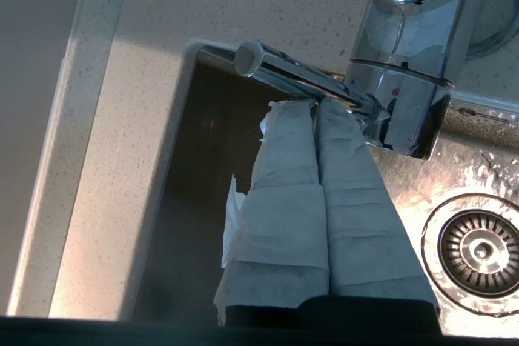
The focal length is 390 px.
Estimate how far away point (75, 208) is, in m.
0.485
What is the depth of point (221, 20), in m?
0.339
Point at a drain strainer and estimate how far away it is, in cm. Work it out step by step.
Position in the image: (482, 247)
Endpoints: (466, 289), (501, 218)
Span in the image = sqrt((501 - 466)^2 + (289 - 218)^2) = 79 px
Actual span ≈ 8.1 cm
Depth = focal length * actual span / span in the image = 390 * 8.1 / 79 = 40.0 cm
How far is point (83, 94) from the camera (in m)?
0.460
